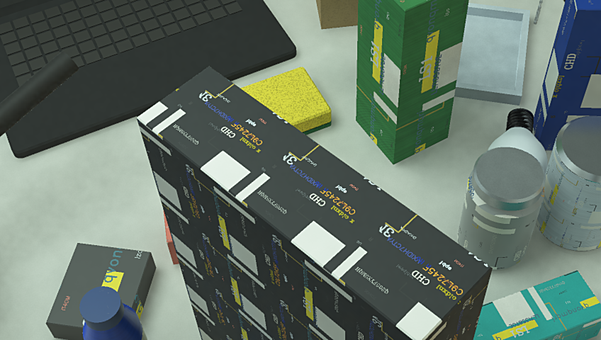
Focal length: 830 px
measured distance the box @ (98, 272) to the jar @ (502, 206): 353 millimeters
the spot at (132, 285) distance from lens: 727 millimeters
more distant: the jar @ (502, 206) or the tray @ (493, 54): The tray
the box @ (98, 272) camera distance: 737 millimeters
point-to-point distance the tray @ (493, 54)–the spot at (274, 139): 522 millimeters
